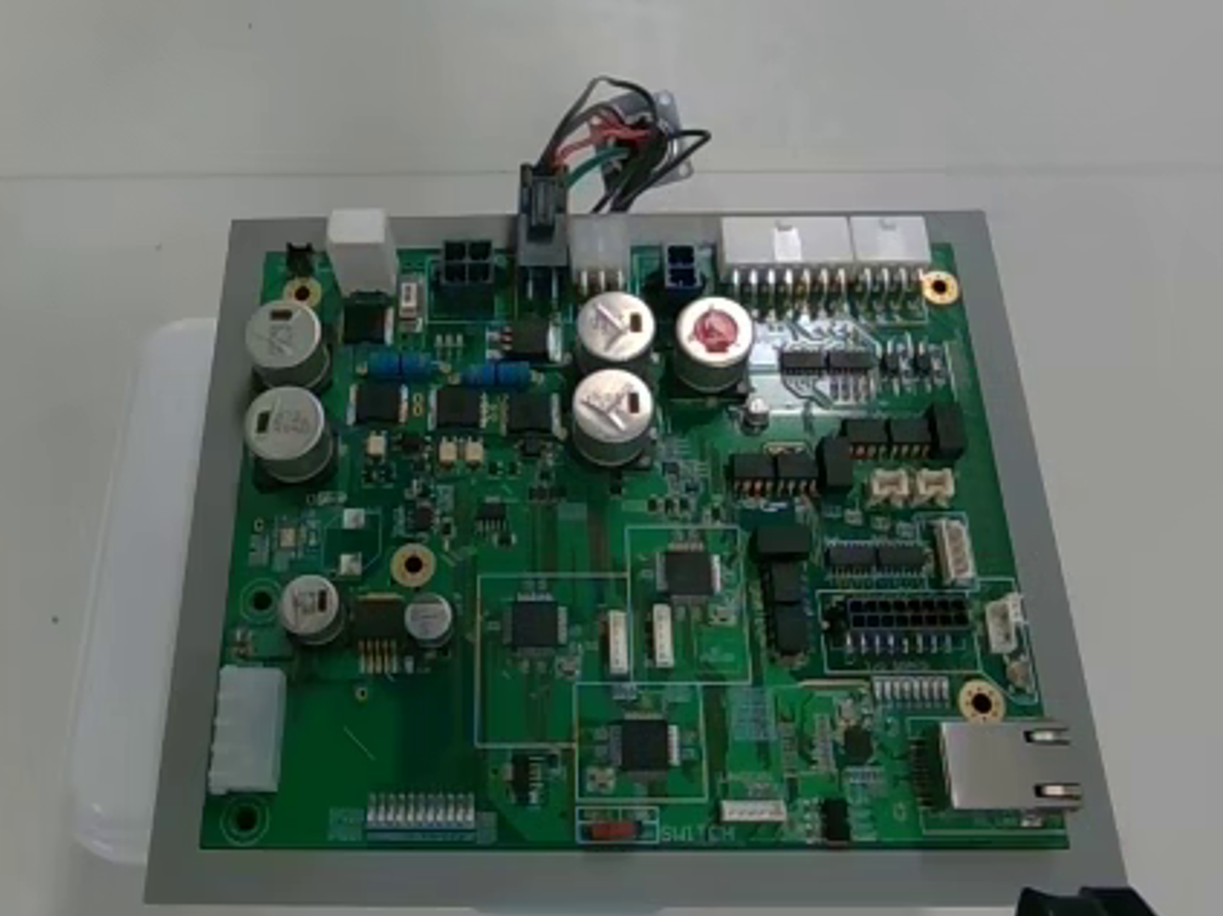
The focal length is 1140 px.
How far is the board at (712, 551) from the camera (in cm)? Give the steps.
Actual size ≈ 17.3 cm
Edges: (233, 546), (1013, 555)
Size in the image = sqrt((1013 - 233)^2 + (555 - 546)^2) = 780 px
Depth = focal length * actual size / size in the image = 1140 * 17.3 / 780 = 25.3 cm
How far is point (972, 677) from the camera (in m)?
0.236
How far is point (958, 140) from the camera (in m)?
0.473
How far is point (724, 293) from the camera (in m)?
0.278
